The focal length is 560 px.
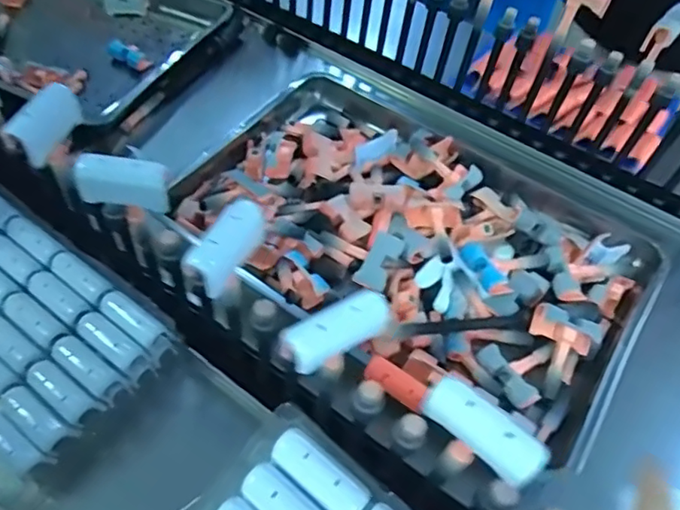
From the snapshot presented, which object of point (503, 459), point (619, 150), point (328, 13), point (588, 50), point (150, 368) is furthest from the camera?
point (328, 13)

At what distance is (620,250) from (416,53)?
43.8 cm

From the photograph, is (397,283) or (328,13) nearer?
(397,283)

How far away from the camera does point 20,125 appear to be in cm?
47.8

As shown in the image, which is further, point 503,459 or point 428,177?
point 428,177

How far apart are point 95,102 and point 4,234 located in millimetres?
298

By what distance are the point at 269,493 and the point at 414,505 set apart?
0.613ft

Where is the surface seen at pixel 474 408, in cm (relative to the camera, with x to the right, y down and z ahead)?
(8.4, 9.6, 36.3)

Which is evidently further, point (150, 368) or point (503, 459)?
point (150, 368)

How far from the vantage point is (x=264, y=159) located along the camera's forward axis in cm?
80.6

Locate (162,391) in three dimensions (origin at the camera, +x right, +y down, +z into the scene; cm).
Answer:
(-19.8, 15.3, 61.9)

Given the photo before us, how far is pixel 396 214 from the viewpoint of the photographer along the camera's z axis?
769 mm

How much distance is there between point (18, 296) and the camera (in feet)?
1.926

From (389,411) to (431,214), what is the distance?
354 millimetres

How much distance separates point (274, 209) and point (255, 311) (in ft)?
1.033

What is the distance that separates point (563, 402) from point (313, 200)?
15.95 inches

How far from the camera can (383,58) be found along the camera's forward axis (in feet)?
3.228

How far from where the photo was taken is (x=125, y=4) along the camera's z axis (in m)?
1.017

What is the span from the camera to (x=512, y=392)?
64.2 centimetres

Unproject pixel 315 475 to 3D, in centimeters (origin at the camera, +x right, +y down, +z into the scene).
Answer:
(-1.8, 15.8, 40.6)

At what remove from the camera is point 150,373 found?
1.934 feet

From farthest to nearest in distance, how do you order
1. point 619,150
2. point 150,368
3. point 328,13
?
point 328,13
point 619,150
point 150,368

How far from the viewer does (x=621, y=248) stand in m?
0.783
